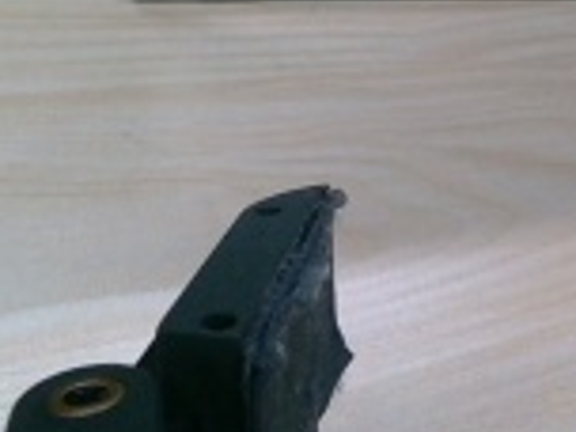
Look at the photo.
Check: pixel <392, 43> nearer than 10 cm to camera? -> No.
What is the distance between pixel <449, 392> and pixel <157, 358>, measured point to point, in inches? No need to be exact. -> I get 4 in.
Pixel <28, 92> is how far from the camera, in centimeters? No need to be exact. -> Estimated at 21 cm.
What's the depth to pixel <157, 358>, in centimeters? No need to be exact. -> It's 8 cm away.
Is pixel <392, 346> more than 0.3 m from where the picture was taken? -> No.
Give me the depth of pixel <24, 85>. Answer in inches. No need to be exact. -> Depth: 8 in.
